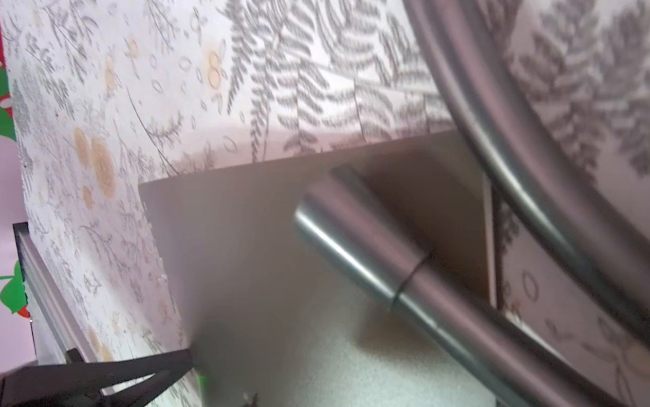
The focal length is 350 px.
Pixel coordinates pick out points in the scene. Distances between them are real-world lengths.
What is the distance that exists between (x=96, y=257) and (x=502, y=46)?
14.04 inches

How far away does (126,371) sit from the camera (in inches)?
7.37

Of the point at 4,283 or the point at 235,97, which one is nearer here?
the point at 235,97

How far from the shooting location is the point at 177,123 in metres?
0.183

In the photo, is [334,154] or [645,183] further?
[334,154]

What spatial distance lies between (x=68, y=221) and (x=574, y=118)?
42.9 centimetres

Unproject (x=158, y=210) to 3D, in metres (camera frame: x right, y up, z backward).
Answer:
(-0.090, -0.005, -0.209)

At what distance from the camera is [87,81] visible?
26.3 centimetres

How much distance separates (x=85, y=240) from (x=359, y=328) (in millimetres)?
323

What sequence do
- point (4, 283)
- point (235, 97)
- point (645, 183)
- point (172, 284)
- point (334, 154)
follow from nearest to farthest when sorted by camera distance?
point (645, 183) → point (334, 154) → point (235, 97) → point (172, 284) → point (4, 283)

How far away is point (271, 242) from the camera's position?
0.453 ft

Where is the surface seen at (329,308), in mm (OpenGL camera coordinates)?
(2, -35, -120)

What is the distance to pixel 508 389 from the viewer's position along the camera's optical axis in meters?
0.065

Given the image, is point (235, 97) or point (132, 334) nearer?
point (235, 97)

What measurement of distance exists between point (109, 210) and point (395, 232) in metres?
0.265

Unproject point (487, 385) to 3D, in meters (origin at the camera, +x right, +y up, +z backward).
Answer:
(0.036, -0.037, -0.069)

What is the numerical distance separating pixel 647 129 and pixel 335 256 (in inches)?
2.70

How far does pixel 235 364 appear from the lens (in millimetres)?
175

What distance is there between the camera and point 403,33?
0.090m

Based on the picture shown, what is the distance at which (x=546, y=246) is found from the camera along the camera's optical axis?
63 millimetres

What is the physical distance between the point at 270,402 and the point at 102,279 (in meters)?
0.244

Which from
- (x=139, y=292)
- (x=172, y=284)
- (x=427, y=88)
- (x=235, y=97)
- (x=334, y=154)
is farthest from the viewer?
(x=139, y=292)

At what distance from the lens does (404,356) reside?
3.97 inches
